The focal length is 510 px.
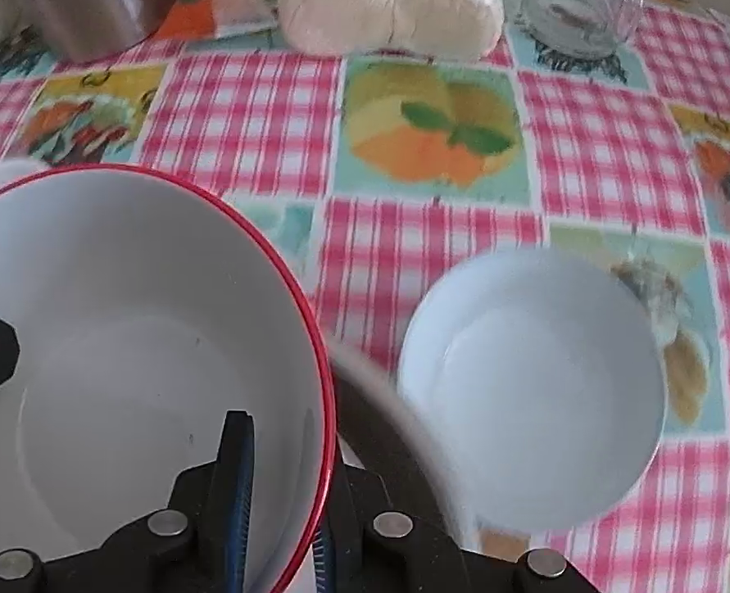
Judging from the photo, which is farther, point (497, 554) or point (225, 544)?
point (497, 554)

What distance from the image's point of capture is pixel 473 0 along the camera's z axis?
266 millimetres

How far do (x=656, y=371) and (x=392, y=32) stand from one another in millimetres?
251

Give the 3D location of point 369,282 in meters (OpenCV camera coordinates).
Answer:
(0.002, -0.007, 0.256)

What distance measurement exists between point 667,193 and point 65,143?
0.406 metres

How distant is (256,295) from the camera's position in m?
0.108

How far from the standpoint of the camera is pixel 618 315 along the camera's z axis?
0.200 metres

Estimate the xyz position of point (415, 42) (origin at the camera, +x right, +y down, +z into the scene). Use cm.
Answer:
(4.0, -16.7, 30.5)

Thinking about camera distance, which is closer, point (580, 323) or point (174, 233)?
point (174, 233)

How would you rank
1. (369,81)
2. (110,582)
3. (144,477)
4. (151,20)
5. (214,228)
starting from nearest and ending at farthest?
1. (110,582)
2. (214,228)
3. (144,477)
4. (369,81)
5. (151,20)

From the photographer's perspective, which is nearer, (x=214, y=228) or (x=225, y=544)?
(x=225, y=544)

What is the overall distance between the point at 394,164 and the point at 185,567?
0.250 metres

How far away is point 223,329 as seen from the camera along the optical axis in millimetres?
128

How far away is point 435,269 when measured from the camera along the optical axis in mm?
260

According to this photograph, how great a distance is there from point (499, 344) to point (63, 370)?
0.173 m

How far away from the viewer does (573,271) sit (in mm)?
205

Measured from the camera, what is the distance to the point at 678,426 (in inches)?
8.92

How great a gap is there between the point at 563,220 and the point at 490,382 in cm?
11.5

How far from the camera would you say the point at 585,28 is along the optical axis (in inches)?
12.22

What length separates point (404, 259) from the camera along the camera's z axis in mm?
262

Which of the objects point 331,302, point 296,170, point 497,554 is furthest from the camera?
point 296,170

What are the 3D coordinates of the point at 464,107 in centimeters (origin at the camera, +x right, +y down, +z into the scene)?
(6.6, -11.7, 29.9)

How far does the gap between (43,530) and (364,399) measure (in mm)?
115
